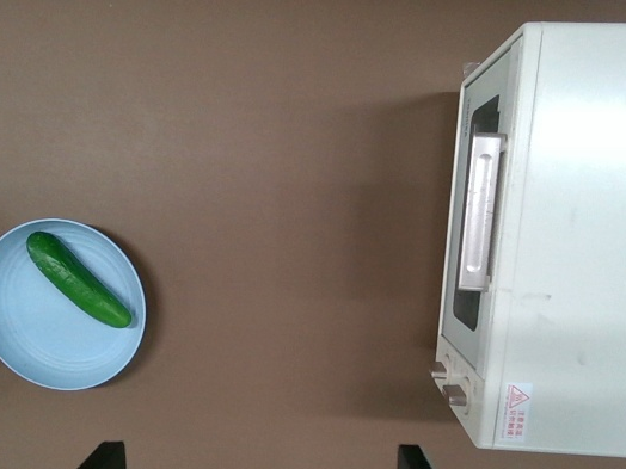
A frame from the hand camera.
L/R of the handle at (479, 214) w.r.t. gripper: Right
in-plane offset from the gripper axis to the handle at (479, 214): Right: 162 millimeters, then up: 84 millimeters
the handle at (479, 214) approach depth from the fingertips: 250 millimeters
